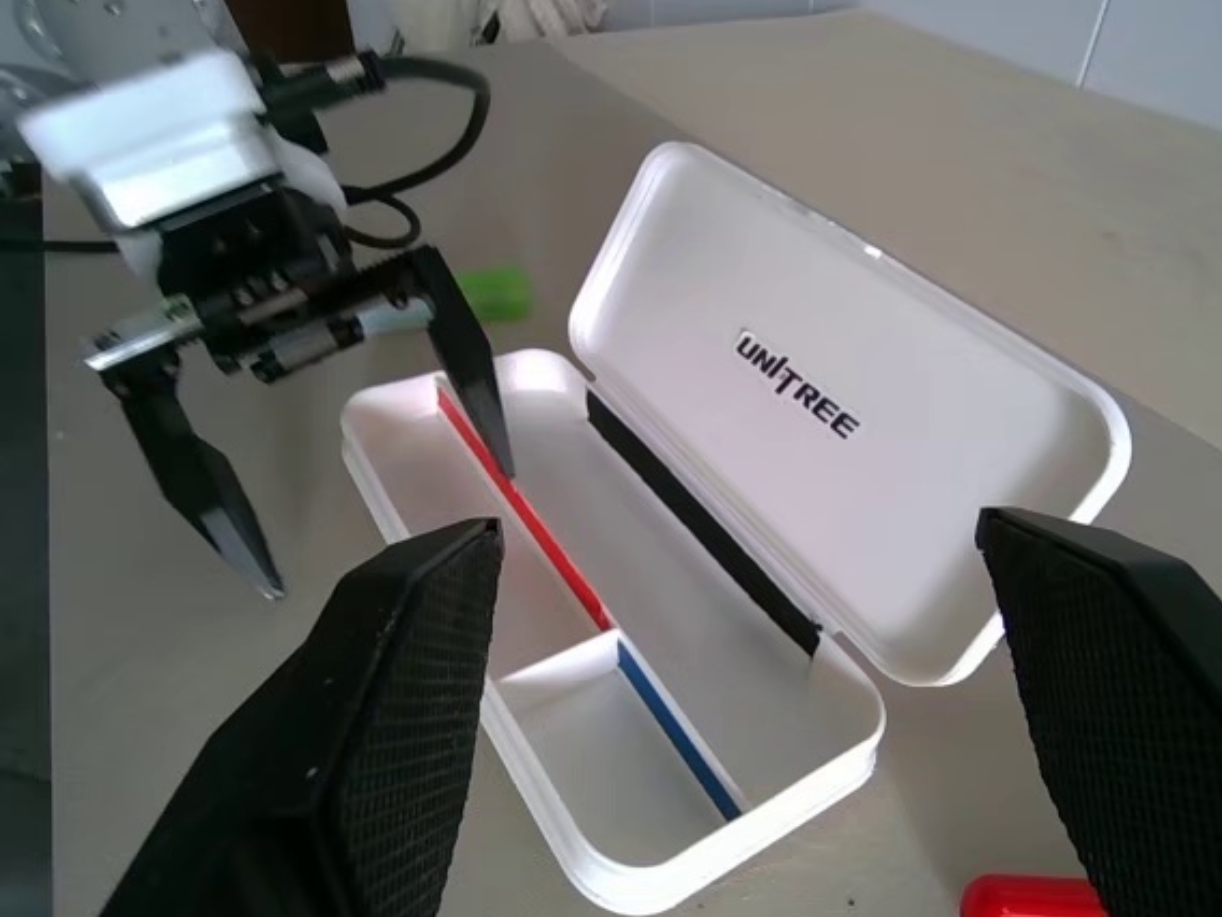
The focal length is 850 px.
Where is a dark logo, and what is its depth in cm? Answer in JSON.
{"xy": [790, 386], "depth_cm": 26.0}
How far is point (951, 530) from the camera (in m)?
0.22
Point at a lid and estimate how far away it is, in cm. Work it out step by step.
Location: (833, 403)
Endpoints: (738, 539), (915, 274)
Apparent span = sqrt((915 - 738)^2 + (539 - 274)^2) = 319 px
Real span ≈ 9.2 cm
Distance from the camera = focal length * real span / apparent span = 850 * 9.2 / 319 = 24.5 cm
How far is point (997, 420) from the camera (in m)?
0.21
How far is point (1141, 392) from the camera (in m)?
0.38
